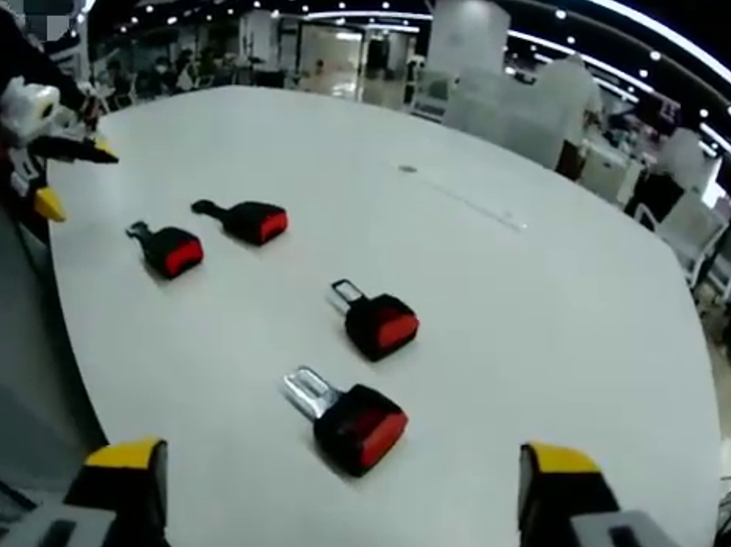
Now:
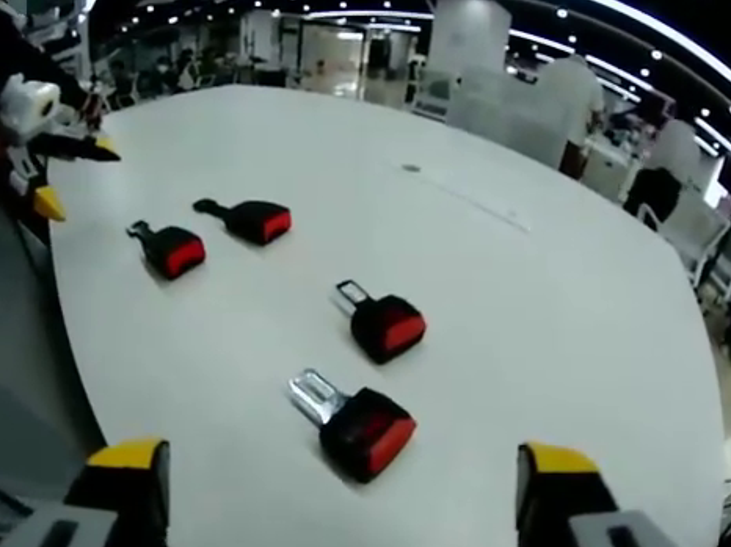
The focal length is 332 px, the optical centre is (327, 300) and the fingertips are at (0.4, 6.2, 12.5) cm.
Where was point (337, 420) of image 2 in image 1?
[330, 415]
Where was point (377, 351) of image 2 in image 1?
[370, 349]
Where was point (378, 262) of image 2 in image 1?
[374, 259]
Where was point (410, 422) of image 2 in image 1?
[402, 417]
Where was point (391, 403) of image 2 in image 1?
[384, 399]
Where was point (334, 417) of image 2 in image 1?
[328, 412]
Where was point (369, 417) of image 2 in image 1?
[362, 413]
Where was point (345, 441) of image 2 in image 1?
[338, 433]
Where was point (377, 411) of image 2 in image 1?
[370, 407]
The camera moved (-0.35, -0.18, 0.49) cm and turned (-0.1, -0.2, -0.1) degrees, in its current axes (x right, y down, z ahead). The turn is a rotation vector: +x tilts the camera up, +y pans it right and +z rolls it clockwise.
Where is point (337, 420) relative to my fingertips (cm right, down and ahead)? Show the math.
Match in image 1: (330, 415)
Lens distortion: small
Without the rotation = (330, 415) rotated by (0.1, 0.2, 0.1) degrees = (331, 414)
Shift in x = 331 - 337 = -6 px, too small to triangulate
Estimated depth ≈ 19.7 cm
Right of the camera ≈ 0.6 cm
Down from the camera ≈ 7.4 cm
Offset = (right, down, depth) - fingertips = (0.6, 7.4, 19.7) - (0.4, 6.2, 12.5) = (0.2, 1.2, 7.2) cm
Between the fingers? no
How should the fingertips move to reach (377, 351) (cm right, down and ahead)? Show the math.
Match in image 1: (370, 349)
Lens distortion: small
Without the rotation = (370, 349) rotated by (0.1, 0.2, 0.1) degrees = (371, 349)
Shift in x = 371 - 377 = -6 px, too small to triangulate
Estimated depth ≈ 25.2 cm
Right of the camera = (x - centre x) * depth / focal length = (377 - 327) * 25.2 / 332 = 3.8 cm
Down from the camera = (y - centre y) * depth / focal length = (351 - 300) * 25.2 / 332 = 3.9 cm
Offset = (right, down, depth) - fingertips = (3.8, 3.9, 25.2) - (0.4, 6.2, 12.5) = (3.4, -2.3, 12.7) cm
Between the fingers? no
